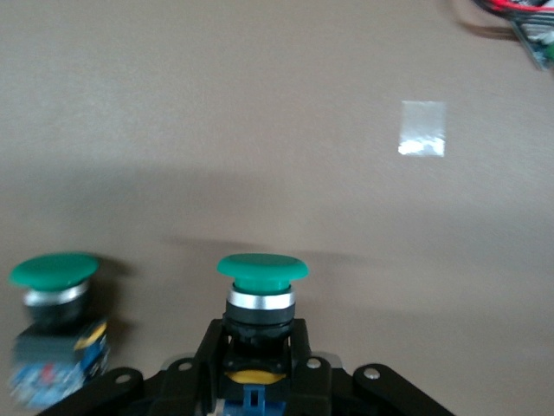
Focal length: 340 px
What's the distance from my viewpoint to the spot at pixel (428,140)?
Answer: 187 mm
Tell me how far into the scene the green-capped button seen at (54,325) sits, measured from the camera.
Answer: 179 mm
